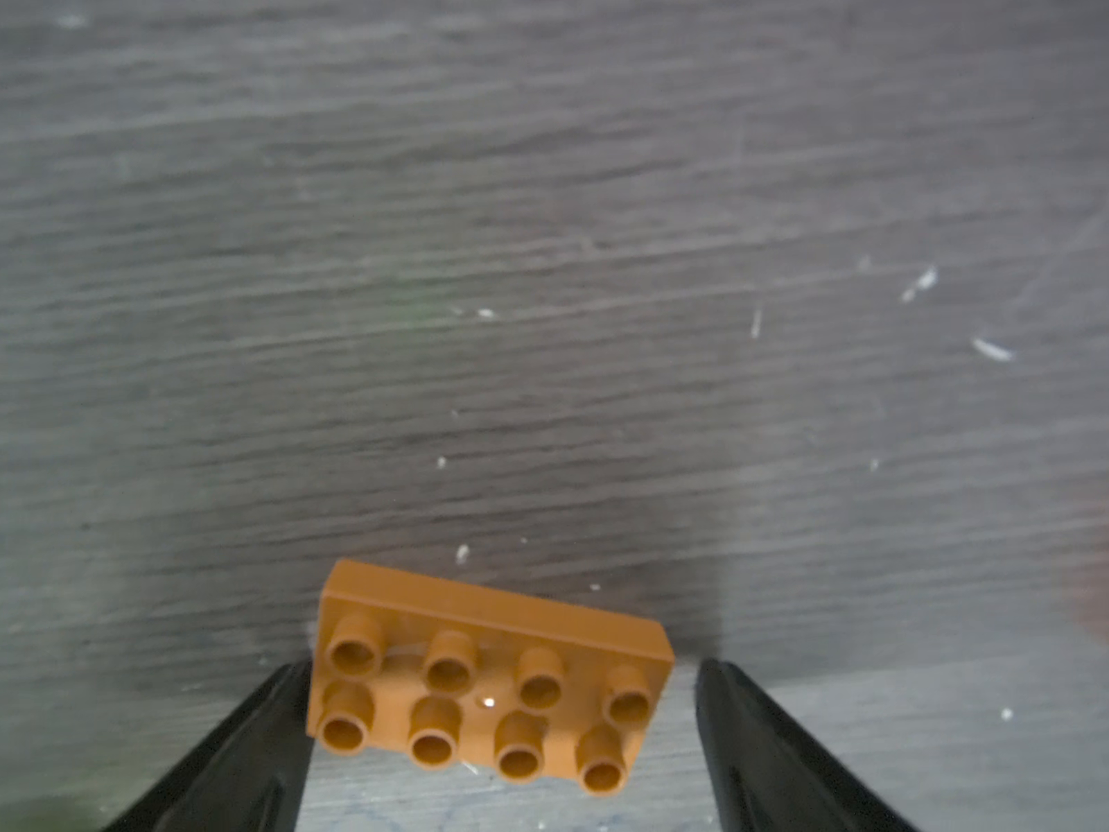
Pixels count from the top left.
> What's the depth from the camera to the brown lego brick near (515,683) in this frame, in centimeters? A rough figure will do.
I'd estimate 8 centimeters.
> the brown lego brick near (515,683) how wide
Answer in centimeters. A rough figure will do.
Best guess: 3 centimeters.
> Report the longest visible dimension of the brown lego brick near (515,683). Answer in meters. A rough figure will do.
Around 0.06 meters, longest side.
